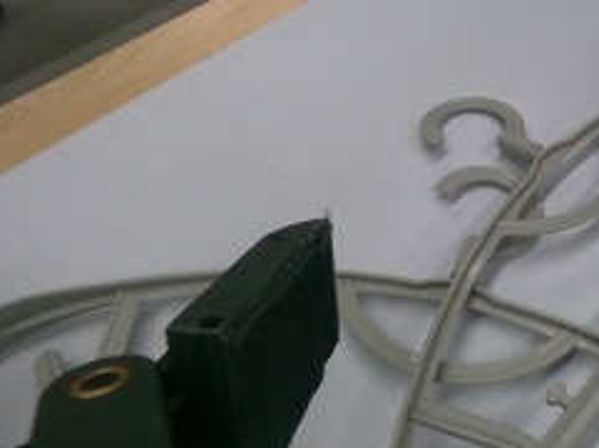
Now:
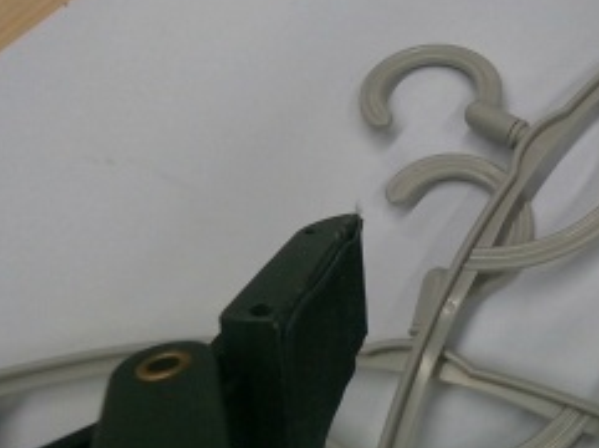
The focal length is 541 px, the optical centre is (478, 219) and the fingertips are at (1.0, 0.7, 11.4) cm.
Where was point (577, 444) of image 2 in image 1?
[573, 354]
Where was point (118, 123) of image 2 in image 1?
[241, 134]
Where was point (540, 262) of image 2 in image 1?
[552, 231]
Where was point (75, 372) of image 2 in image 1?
[193, 287]
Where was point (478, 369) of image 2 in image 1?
[501, 301]
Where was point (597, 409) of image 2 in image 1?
[586, 327]
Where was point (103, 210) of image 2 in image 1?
[225, 188]
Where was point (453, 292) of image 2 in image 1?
[484, 250]
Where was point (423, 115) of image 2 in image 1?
[466, 143]
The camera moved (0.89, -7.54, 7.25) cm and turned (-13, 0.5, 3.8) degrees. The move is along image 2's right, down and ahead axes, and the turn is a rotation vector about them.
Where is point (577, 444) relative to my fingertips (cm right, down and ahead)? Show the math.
Match in image 1: (573, 354)
Lens distortion: small
Corrected for the turn = (573, 354) rotated by (13, -0.5, -3.8) degrees = (570, 222)
Shift in y = 222 - 444 = -222 px
Pixels from centre = 222 - 219 = 3 px
Depth = (focal length × move down - pixels from centre × move ahead) / shift = (541 × (-7.54) - 3 × 7.25) / (-222) = (-4079.14 - 21.75) / (-222) = -4100.89 / (-222) = 18.5 cm
Right of the camera = (x - centre x) × depth / focal length = (577 - 478) × 18.5 / 541 = 3.4 cm
Down from the camera = (y - centre y) × depth / focal length = (444 - 219) × 18.5 / 541 = 7.7 cm
Offset = (right, down, depth) - fingertips = (3.4, 7.7, 18.5) - (1.0, 0.7, 11.4) = (2.4, 7.0, 7.1) cm
Would the fingertips close on that exact spot? no
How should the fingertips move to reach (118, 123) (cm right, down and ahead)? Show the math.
Match in image 1: (241, 134)
Lens distortion: small
Corrected for the turn = (241, 134) rotated by (13, -0.5, -3.8) degrees = (211, 18)
Shift in y = 18 - 123 = -105 px
Pixels from centre = 18 - 219 = -201 px
Depth = (focal length × move down - pixels from centre × move ahead) / shift = (541 × (-7.54) - (-201) × 7.25) / (-105) = (-4079.14 - (-1457.25)) / (-105) = -2621.89 / (-105) = 25.0 cm
Right of the camera ≈ -16.8 cm
Down from the camera ≈ -4.5 cm
Offset = (right, down, depth) - fingertips = (-16.8, -4.5, 25.0) - (1.0, 0.7, 11.4) = (-17.8, -5.2, 13.6) cm
Would the fingertips close on that exact spot? no
